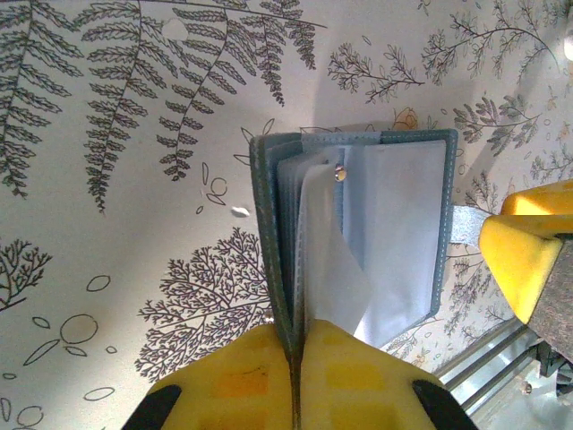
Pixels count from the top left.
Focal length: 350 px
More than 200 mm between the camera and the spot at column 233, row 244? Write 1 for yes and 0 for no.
0
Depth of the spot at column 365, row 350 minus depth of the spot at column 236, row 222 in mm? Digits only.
-46
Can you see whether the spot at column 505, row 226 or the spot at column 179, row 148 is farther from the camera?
spot at column 505, row 226
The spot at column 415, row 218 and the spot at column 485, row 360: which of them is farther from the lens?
spot at column 485, row 360
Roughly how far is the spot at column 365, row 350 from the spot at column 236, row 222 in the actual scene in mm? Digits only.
64
